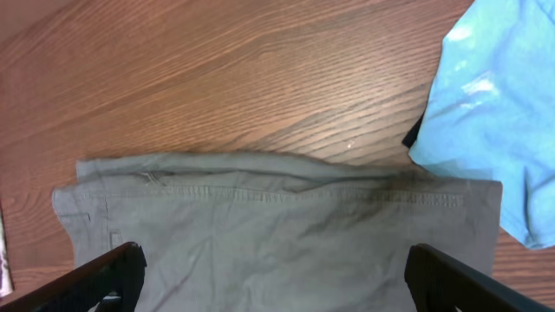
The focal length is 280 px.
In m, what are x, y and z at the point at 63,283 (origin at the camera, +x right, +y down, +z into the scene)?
(-0.049, 0.030, 0.064)

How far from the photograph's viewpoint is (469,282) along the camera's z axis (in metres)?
0.066

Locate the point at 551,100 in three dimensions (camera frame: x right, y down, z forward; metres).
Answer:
(0.221, -0.044, 0.222)

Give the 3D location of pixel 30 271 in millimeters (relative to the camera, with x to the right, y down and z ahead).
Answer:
(-406, 195, 464)

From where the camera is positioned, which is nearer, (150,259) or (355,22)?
(355,22)

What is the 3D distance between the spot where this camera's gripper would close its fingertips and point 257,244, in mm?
238

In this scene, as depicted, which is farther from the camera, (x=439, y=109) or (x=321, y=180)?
(x=321, y=180)

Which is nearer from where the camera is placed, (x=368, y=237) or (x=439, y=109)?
(x=439, y=109)

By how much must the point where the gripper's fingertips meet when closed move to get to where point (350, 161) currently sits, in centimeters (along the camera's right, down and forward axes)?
(7.9, -2.8, 19.9)

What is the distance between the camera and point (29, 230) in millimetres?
462

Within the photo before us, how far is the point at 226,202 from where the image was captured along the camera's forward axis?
330 millimetres

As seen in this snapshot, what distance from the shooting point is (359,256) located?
0.947 ft

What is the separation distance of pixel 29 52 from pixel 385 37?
0.533 meters

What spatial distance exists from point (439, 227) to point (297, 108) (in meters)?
0.182

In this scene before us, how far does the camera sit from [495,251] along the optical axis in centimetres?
25.4

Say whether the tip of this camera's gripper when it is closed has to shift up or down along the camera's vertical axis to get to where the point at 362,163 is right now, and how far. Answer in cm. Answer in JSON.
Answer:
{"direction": "up", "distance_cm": 2.6}

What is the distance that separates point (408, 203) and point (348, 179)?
0.061m

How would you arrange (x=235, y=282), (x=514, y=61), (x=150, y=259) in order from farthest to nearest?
(x=150, y=259) > (x=235, y=282) > (x=514, y=61)

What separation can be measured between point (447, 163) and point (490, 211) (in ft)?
0.175

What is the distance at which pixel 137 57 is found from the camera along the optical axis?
1.239 feet

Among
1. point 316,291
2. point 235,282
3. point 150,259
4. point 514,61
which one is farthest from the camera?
point 150,259

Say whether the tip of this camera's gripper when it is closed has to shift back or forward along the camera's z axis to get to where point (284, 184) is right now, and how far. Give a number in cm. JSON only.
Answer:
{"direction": "forward", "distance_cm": 21.9}

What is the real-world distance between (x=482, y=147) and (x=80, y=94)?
1.668ft

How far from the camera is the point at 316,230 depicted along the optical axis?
0.994 feet

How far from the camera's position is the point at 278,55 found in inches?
12.37

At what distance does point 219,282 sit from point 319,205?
15.5cm

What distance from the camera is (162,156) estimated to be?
0.369m
